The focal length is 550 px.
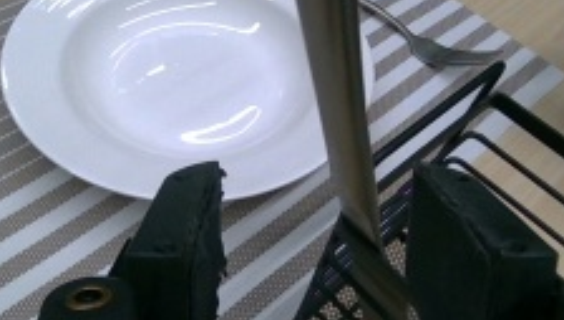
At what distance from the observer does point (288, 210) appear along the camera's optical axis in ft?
0.990

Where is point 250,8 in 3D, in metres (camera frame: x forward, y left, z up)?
(0.372, 0.021, 0.101)

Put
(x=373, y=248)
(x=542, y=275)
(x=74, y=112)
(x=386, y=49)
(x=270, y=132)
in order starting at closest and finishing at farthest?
(x=542, y=275)
(x=373, y=248)
(x=74, y=112)
(x=270, y=132)
(x=386, y=49)

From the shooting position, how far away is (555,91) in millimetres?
387

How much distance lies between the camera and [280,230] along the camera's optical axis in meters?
0.293

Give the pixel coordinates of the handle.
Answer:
[331, 31]

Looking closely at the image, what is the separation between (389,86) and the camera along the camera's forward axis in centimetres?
36.9

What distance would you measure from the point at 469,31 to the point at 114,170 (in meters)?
0.286

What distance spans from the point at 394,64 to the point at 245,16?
10.7 cm

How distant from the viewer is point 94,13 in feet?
1.122

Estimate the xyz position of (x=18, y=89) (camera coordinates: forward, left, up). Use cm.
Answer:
(28.8, 14.0, 3.7)

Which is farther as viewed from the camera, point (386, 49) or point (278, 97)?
point (386, 49)

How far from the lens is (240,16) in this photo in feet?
1.225

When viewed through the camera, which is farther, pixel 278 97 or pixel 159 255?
pixel 278 97

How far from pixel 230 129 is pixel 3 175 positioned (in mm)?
127

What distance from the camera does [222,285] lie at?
0.271m

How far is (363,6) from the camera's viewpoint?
0.415 meters

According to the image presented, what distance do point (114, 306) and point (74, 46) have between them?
0.292 metres
